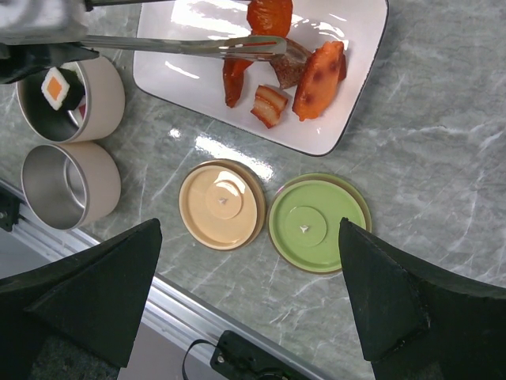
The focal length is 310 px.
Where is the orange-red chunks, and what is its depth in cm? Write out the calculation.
Pixel: (320, 79)
Edge pixels: (306, 119), (335, 41)
Apparent size = sqrt((335 - 306)^2 + (119 - 41)^2) = 83 px
Actual size ≈ 7.3 cm
Depth = focal length * actual size / apparent size = 310 * 7.3 / 83 = 27.3 cm
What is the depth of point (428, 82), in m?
0.29
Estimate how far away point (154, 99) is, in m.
0.39
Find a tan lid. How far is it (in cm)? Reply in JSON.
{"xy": [221, 203], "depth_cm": 37.4}
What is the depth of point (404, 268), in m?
0.09
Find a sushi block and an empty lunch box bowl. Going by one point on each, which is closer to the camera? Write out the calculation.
Sushi block: at (57, 85), depth ≈ 37.0 cm
Empty lunch box bowl: at (67, 186), depth ≈ 46.3 cm
Depths: 37.0 < 46.3
Closer: sushi block
